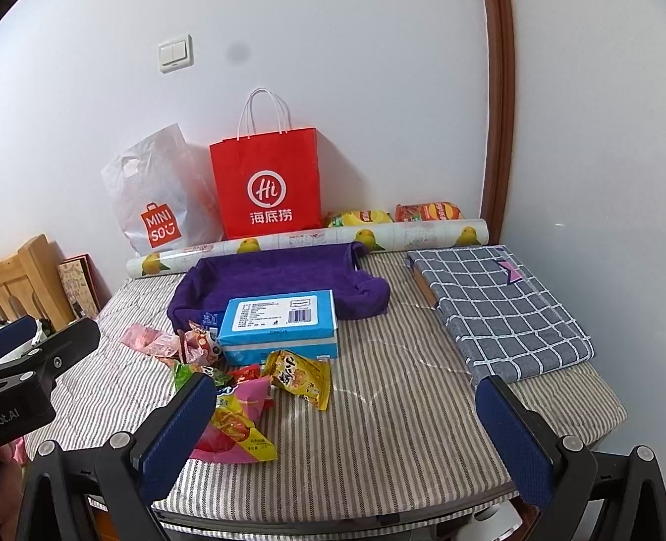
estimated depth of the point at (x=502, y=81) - 57.7 centimeters
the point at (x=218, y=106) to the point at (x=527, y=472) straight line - 79.4 centimeters
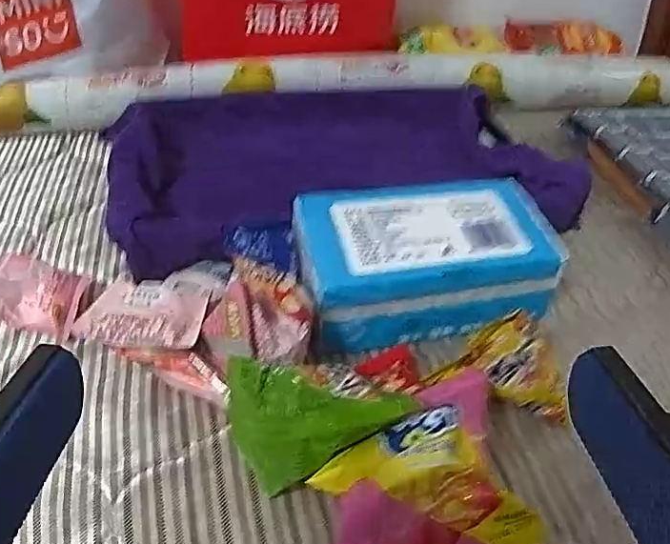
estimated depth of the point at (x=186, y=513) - 26.6 centimeters
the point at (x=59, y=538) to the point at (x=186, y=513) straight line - 6.6 centimeters
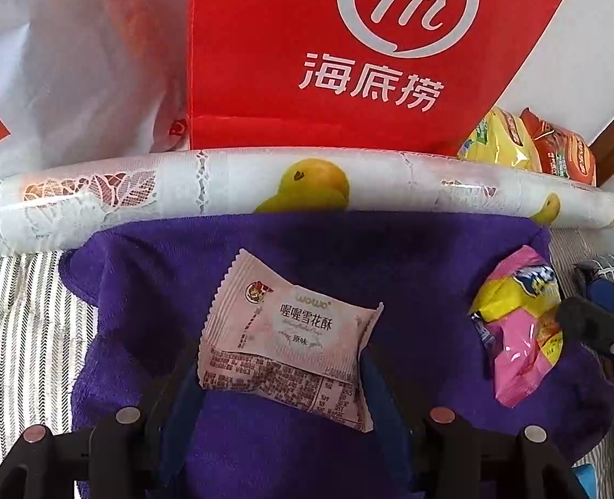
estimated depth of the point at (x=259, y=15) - 13.7 centimeters
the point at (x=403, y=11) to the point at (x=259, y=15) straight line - 7.7 centimeters
